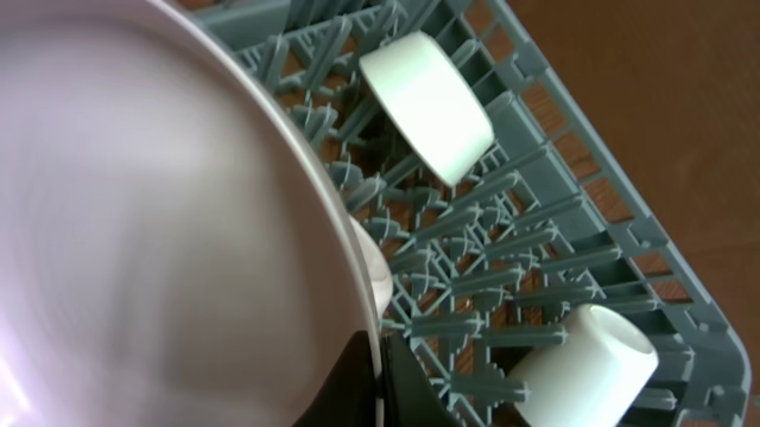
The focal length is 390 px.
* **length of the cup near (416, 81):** 10.2 cm.
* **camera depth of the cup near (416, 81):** 24.5 cm.
